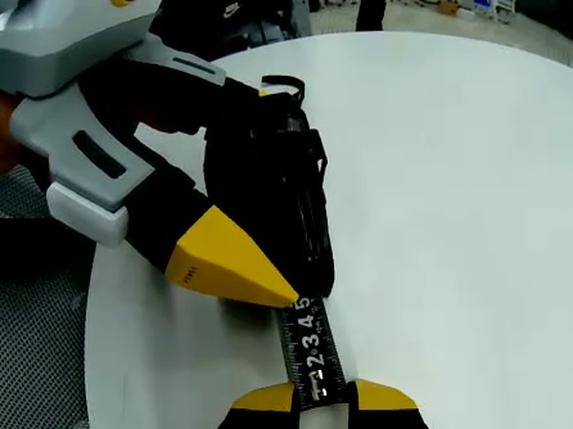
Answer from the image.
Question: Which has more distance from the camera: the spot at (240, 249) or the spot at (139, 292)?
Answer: Farther: the spot at (139, 292)

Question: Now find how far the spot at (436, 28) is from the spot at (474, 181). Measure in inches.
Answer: It comes to 116.0 in.

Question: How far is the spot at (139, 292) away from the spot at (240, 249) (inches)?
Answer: Best guess: 4.5 in.

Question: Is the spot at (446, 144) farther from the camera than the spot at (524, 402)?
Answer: yes

